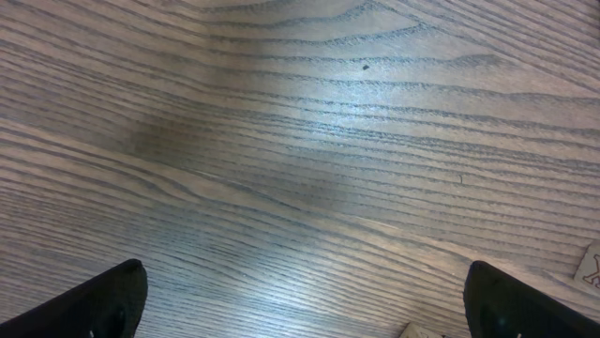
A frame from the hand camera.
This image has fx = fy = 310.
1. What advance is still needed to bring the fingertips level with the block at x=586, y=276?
93 mm from the fingertips.
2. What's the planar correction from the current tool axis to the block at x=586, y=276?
Move the gripper 207 mm right and 94 mm down.
